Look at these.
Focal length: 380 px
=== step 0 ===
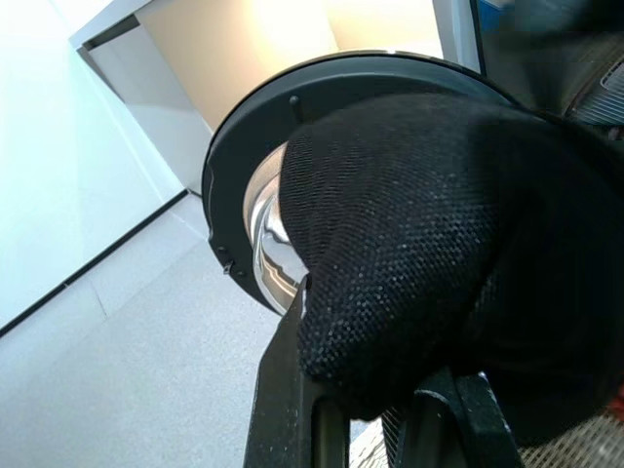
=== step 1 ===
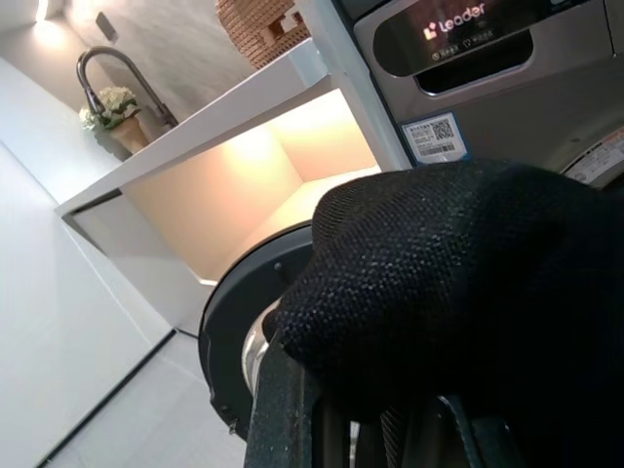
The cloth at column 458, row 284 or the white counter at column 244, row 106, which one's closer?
the cloth
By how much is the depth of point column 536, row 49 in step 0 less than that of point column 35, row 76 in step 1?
41.8 inches
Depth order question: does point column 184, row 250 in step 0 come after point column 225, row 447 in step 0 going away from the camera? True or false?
true
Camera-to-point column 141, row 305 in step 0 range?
approx. 52.4 inches
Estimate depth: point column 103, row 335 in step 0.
approx. 50.9 inches
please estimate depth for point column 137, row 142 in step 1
approx. 57.2 inches
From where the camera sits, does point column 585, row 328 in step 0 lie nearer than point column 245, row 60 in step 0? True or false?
true
